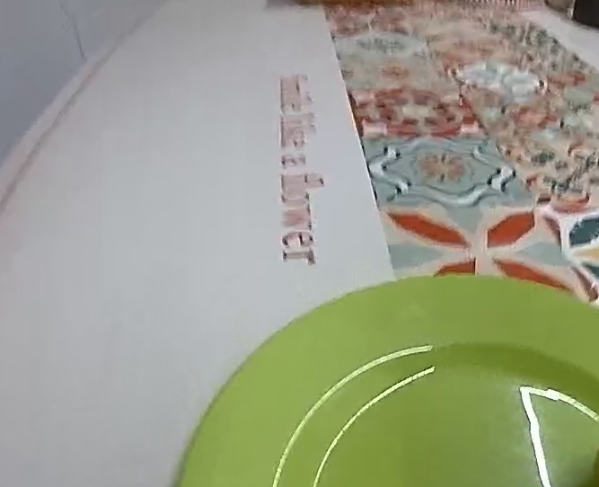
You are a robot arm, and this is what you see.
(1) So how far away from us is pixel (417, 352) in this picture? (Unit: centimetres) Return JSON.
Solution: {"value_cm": 21.5}
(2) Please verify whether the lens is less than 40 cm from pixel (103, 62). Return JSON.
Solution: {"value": false}
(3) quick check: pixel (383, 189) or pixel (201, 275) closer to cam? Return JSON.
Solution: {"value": "pixel (201, 275)"}
